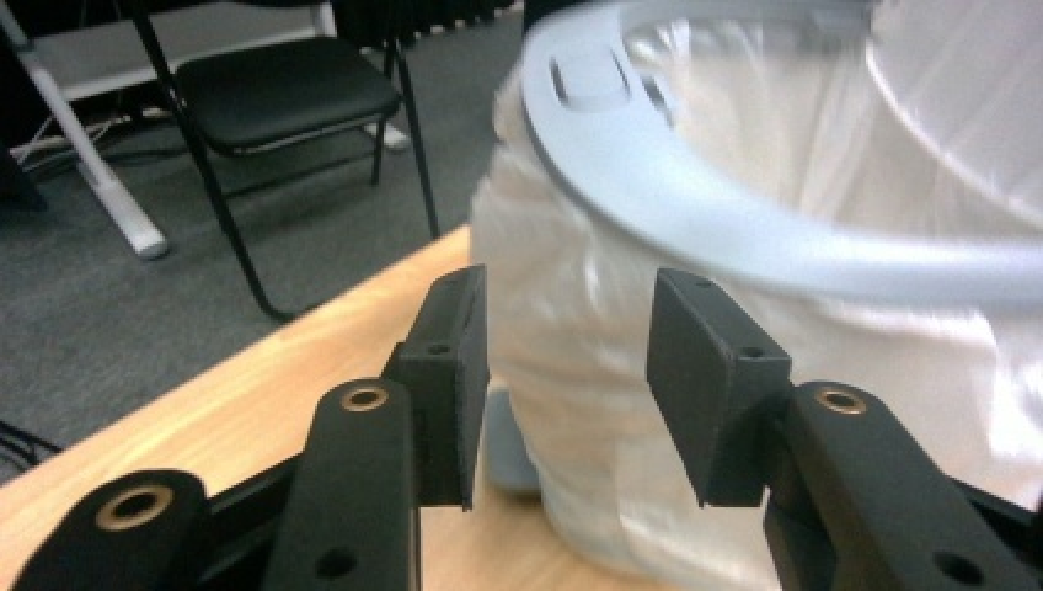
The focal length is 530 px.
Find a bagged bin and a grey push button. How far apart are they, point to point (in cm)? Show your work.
Bagged bin: pixel (783, 116), depth: about 27.1 cm
Grey push button: pixel (591, 89), depth: about 16.3 cm
Difference across the image: about 11.6 cm
Depth difference = 27.1 - 16.3 = 10.8 cm
Distance = sqrt(difference across the image^2 + depth difference^2) = sqrt(11.6^2 + 10.8^2) = 15.8 cm
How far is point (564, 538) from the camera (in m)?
0.30
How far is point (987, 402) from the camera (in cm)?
12.3
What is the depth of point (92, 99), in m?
1.55
